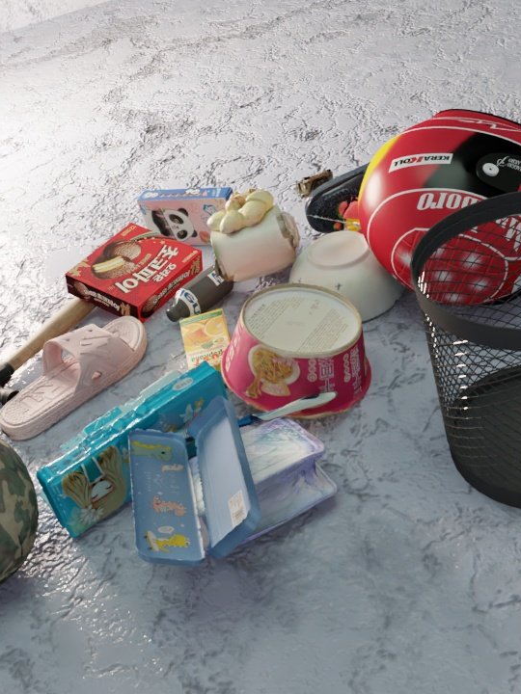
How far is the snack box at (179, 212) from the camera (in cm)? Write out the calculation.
Opposite edges: (137, 200), (230, 195)
True span: about 14.3 cm
Span in the image = sqrt((230 - 137)^2 + (200 - 195)^2) = 93 px
Focal length: about 890 px
Distance from the camera = focal length * true span / span in the image = 890 * 14.3 / 93 = 136.8 cm
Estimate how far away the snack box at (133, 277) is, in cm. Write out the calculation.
Opposite edges: (66, 285), (202, 254)
True span: about 20.2 cm
Span in the image = sqrt((202 - 66)^2 + (285 - 254)^2) = 139 px
Distance from the camera = focal length * true span / span in the image = 890 * 20.2 / 139 = 129.3 cm
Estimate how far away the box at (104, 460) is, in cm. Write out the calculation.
Opposite edges: (53, 512), (218, 372)
True span: about 24.3 cm
Span in the image = sqrt((218 - 53)^2 + (512 - 372)^2) = 216 px
Distance from the camera = focal length * true span / span in the image = 890 * 24.3 / 216 = 100.1 cm
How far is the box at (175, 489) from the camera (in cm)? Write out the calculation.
Opposite edges: (217, 396), (217, 558)
True span: about 15.3 cm
Span in the image = 558 - 396 = 162 px
Distance from the camera = focal length * true span / span in the image = 890 * 15.3 / 162 = 84.1 cm
